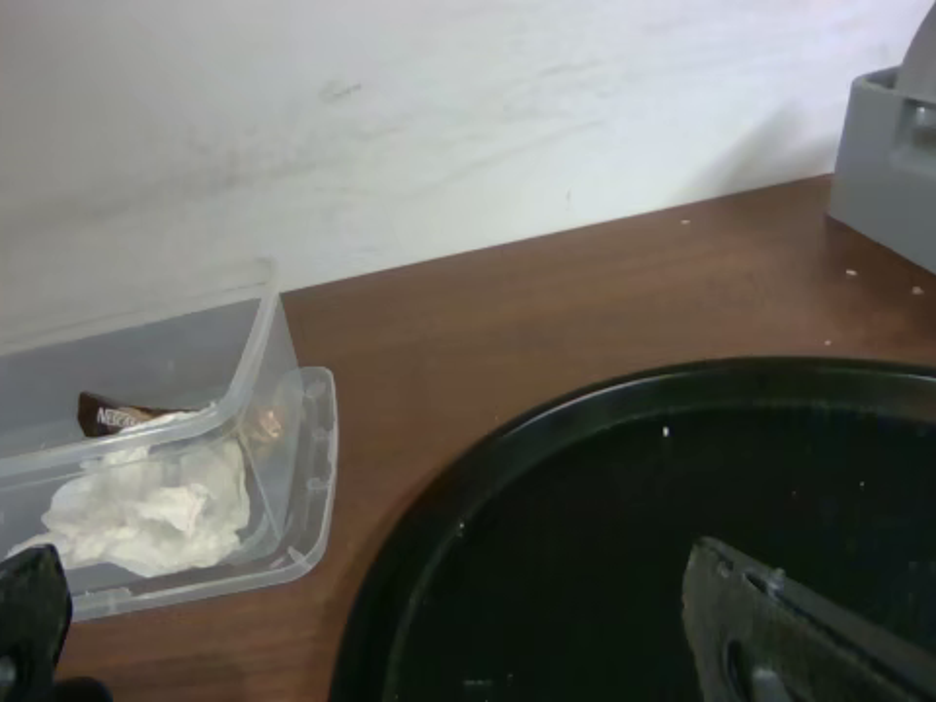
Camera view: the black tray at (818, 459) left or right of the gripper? right
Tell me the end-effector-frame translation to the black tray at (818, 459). right by 211 mm, down by 107 mm and forward by 179 mm
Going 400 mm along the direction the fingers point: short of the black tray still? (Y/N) N
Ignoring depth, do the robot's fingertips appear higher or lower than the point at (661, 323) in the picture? lower
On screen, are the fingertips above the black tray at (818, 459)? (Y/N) N
